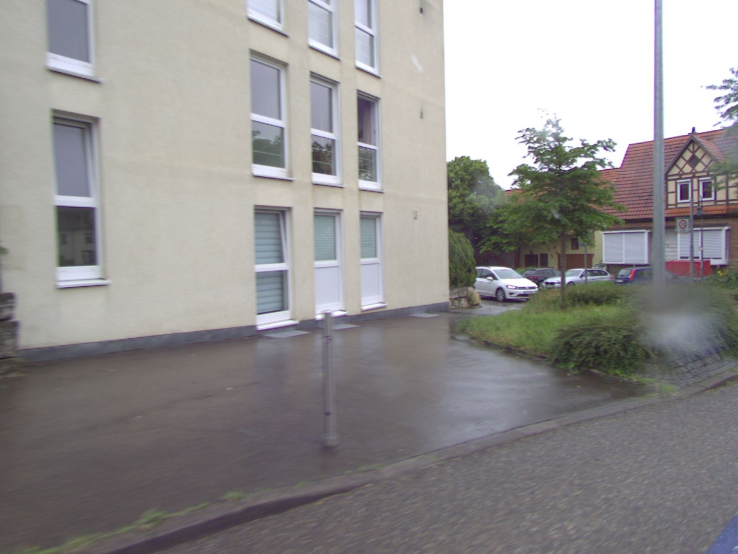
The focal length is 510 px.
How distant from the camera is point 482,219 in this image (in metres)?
47.8

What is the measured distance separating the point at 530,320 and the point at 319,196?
4830mm

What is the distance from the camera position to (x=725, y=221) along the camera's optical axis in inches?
1283

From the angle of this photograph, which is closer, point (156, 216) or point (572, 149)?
point (156, 216)

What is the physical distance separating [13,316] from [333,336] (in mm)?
6376

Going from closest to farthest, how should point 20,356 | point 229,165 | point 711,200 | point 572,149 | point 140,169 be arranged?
point 20,356, point 140,169, point 229,165, point 572,149, point 711,200

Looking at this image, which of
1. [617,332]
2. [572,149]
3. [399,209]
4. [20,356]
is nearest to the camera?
[20,356]

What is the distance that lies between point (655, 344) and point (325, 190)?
22.2 feet

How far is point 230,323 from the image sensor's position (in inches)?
346

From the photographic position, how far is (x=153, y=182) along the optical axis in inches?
297

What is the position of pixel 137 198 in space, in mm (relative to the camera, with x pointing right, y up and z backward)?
(-3432, 1116, -7335)

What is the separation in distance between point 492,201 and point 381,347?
128ft

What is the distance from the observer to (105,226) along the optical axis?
6993 millimetres

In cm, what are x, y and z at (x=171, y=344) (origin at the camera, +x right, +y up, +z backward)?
(-305, -100, -774)

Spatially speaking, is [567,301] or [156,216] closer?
[156,216]

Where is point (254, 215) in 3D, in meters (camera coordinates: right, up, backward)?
(-2.21, 1.14, -9.62)

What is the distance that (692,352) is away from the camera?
21.3ft

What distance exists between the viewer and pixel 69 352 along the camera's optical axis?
6571 mm

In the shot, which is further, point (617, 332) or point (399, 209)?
point (399, 209)

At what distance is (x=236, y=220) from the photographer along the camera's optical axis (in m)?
8.88

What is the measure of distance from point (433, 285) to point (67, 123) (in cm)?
1039

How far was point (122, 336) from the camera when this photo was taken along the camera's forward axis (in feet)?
23.6

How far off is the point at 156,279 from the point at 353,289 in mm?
5006
